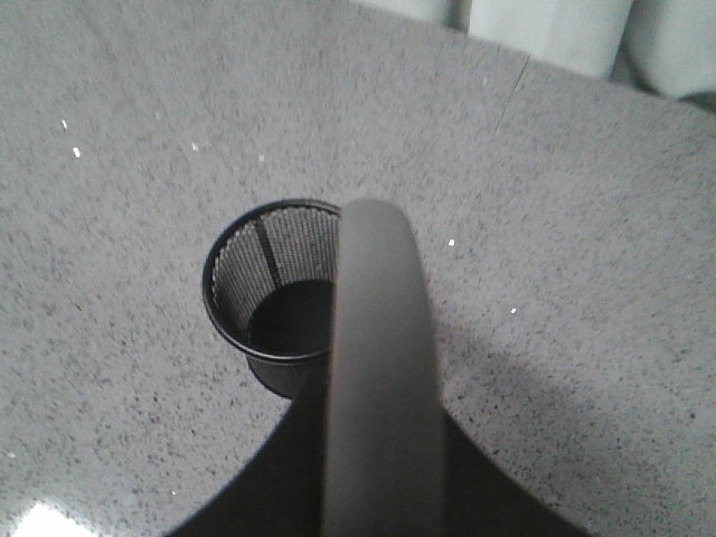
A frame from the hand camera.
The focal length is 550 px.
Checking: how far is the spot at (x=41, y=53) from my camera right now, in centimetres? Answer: About 46.7 cm.
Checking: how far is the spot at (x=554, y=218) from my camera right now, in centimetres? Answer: About 39.3 cm.
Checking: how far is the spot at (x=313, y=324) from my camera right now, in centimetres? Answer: About 34.5 cm.
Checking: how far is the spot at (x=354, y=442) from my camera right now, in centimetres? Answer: About 6.7 cm.
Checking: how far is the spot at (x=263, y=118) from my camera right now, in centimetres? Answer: About 43.5 cm.
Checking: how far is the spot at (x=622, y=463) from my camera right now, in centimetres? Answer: About 31.4 cm.
